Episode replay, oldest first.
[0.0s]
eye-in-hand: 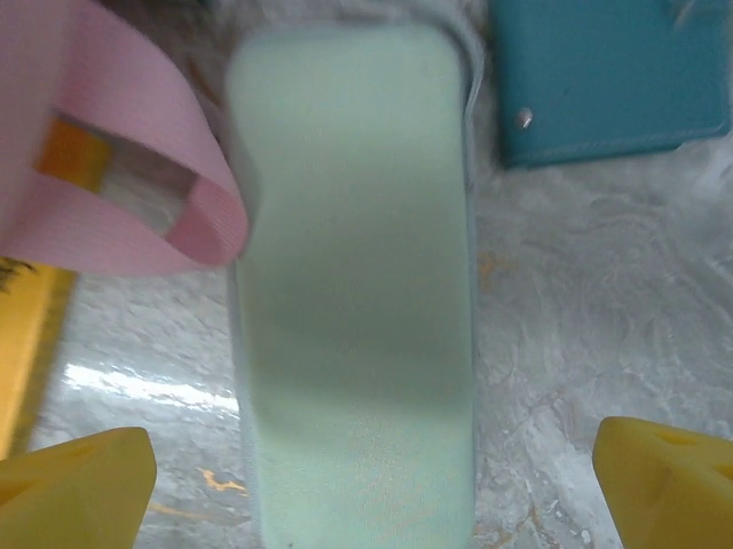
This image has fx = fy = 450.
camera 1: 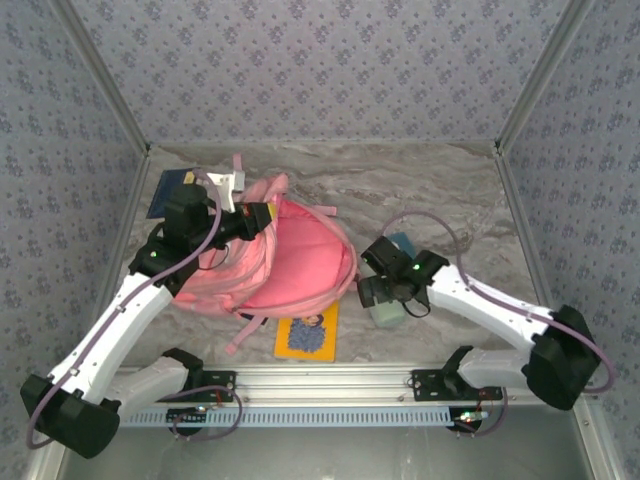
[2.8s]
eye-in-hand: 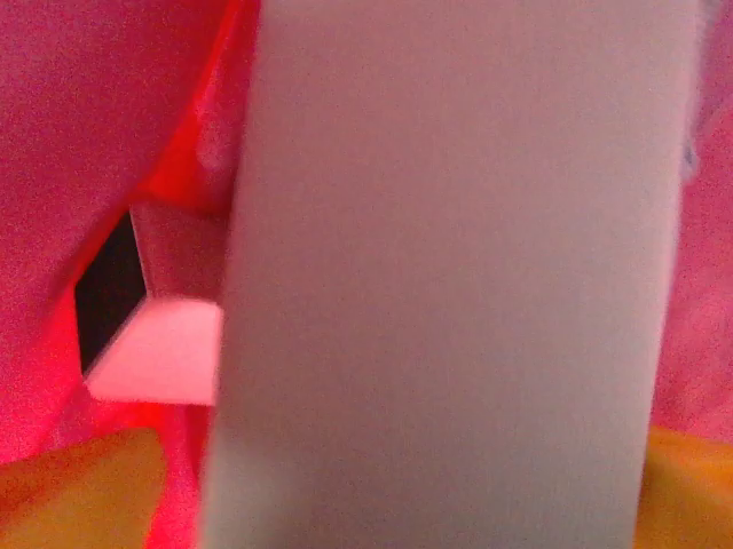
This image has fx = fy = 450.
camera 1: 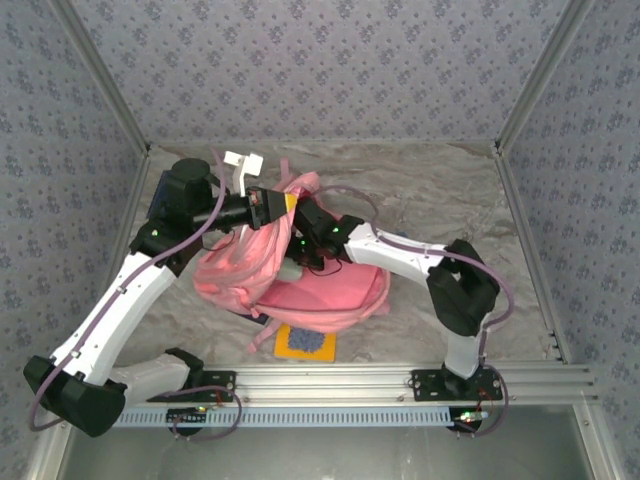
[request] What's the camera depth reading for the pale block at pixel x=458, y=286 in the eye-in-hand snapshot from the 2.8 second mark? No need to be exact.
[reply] approx. 7cm
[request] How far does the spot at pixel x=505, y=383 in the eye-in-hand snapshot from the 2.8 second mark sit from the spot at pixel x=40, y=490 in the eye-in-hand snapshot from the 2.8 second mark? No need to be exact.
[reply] approx. 7cm
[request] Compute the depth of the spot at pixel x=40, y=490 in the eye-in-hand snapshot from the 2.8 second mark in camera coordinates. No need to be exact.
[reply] approx. 7cm
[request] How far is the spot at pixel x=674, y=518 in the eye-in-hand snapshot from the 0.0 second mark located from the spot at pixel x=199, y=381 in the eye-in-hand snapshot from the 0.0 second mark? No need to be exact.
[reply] approx. 15cm
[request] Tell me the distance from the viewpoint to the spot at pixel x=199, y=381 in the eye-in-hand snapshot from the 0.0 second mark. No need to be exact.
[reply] approx. 17cm
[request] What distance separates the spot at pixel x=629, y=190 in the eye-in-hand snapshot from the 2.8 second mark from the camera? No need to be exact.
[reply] approx. 7cm
